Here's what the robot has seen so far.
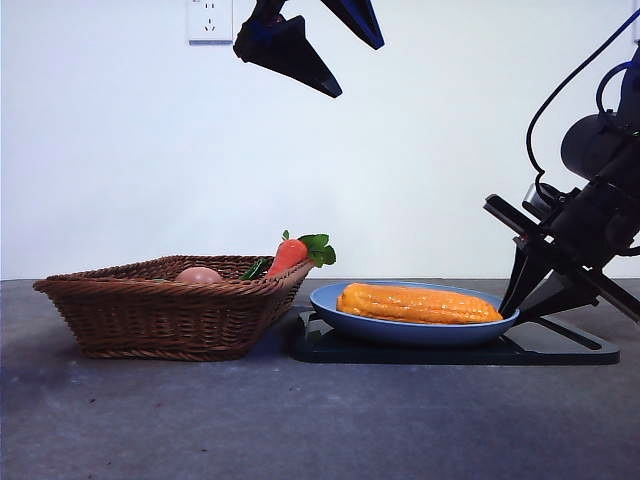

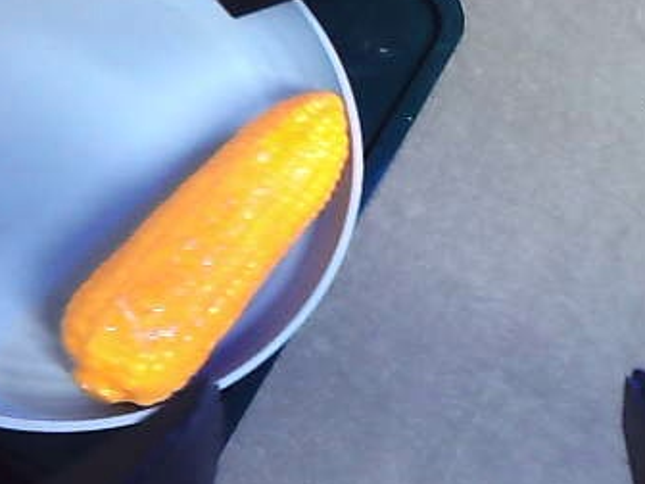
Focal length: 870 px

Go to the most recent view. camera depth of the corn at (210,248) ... 30 cm
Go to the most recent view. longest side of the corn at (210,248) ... 13 cm
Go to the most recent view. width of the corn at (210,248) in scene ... 4 cm
